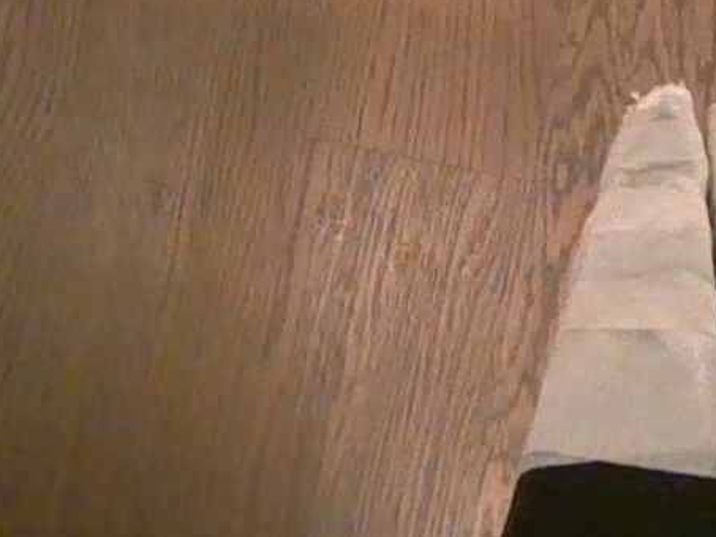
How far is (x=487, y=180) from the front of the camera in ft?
1.927

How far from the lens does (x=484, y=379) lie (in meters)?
0.601

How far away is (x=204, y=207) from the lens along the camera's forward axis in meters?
0.620

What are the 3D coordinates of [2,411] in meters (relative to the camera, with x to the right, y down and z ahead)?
(-0.196, 0.080, 0.655)

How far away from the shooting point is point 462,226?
23.36 inches

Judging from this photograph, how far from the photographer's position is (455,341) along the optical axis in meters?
0.601

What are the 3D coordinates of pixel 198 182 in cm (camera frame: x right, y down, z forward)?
(-8.7, -5.0, 62.0)

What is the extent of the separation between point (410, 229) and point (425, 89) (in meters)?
0.082

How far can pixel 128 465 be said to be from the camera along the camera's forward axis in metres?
0.645

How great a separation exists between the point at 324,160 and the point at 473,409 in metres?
0.169

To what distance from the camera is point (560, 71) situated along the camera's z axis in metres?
0.572

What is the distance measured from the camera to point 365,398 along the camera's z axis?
0.615m

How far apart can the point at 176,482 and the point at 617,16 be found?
1.221 ft

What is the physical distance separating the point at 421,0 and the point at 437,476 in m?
0.277

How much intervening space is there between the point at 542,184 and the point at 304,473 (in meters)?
0.218

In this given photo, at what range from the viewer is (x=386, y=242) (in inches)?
23.73

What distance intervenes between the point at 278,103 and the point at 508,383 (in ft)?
0.686

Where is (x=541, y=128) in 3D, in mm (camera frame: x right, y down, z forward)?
(106, -80, 578)
